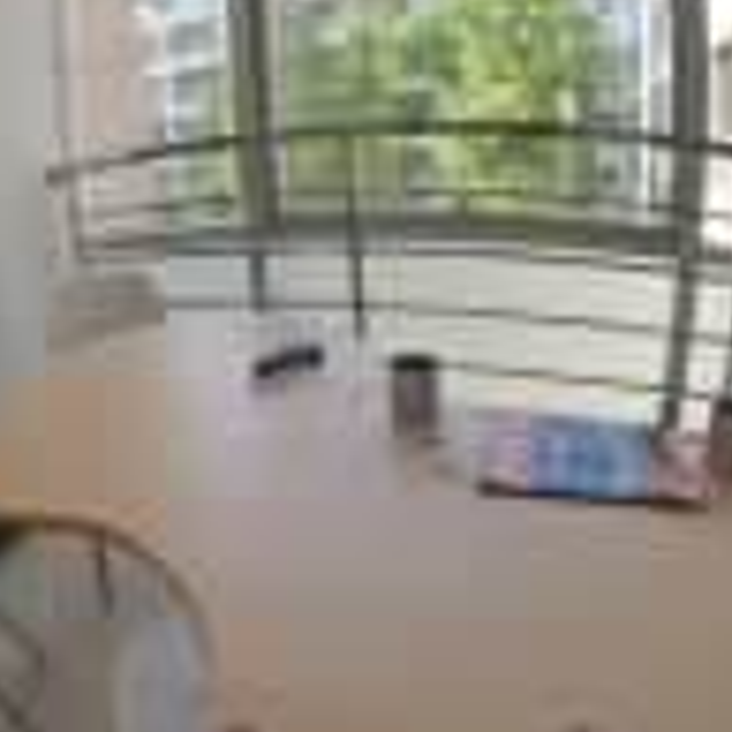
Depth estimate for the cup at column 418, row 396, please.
0.911 m.
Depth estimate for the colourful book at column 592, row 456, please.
0.811 m.
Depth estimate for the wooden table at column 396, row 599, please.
0.600 m.
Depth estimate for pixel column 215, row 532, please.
0.729 m.
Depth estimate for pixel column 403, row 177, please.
2.198 m.
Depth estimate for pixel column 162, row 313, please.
1.859 m.
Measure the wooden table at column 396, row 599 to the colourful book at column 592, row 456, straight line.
0.355 m.
